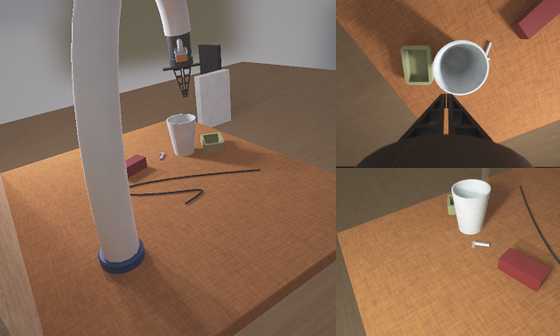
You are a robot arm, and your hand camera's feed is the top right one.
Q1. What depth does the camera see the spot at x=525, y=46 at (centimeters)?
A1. 27.8 centimeters, roughly.

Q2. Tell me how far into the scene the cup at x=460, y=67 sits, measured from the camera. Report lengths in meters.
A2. It's roughly 0.295 meters from the lens.

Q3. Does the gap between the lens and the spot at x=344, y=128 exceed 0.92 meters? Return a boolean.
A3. True

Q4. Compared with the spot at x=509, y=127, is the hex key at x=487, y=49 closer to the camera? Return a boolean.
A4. True

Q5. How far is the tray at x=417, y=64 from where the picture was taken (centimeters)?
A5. About 29.4 centimeters.

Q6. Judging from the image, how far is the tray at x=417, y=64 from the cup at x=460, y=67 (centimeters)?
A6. It's about 11.0 centimeters.

